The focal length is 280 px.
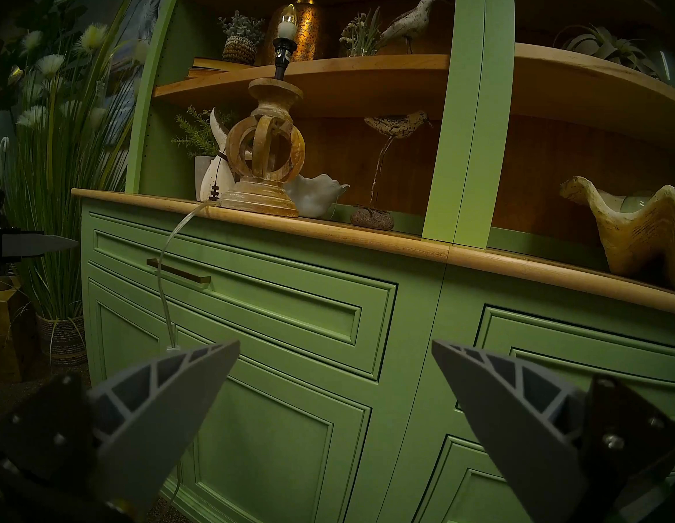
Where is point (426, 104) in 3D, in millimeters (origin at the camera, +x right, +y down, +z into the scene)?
(198, -348, 598)

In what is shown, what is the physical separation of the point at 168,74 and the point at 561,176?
112.6cm

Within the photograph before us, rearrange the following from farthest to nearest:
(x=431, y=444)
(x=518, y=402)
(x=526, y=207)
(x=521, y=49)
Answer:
(x=526, y=207) → (x=521, y=49) → (x=431, y=444) → (x=518, y=402)

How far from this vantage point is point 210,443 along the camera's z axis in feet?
1.73

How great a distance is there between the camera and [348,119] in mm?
795

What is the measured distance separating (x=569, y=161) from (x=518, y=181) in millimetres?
132

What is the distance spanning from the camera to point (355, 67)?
505 mm

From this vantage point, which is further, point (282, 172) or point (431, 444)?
point (282, 172)

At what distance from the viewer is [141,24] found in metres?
1.11

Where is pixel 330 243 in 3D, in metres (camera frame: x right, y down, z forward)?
(-0.010, -0.024, 0.379)

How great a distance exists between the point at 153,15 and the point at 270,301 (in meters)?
1.63

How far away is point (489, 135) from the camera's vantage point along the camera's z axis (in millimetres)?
410

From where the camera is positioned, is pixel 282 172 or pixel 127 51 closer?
pixel 282 172

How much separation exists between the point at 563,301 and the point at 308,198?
49.2 centimetres

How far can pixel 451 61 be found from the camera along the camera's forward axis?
42.2cm

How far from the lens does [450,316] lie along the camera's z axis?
326 millimetres

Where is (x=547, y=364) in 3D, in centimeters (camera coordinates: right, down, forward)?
(23.8, 11.6, 28.6)

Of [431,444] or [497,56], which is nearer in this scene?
[431,444]

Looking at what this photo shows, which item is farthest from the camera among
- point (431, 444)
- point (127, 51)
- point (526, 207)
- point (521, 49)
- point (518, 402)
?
point (127, 51)

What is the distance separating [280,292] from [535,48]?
578 millimetres

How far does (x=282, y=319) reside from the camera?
0.42 meters

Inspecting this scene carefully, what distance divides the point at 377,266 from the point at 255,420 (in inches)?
13.93

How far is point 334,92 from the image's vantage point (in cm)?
61.9
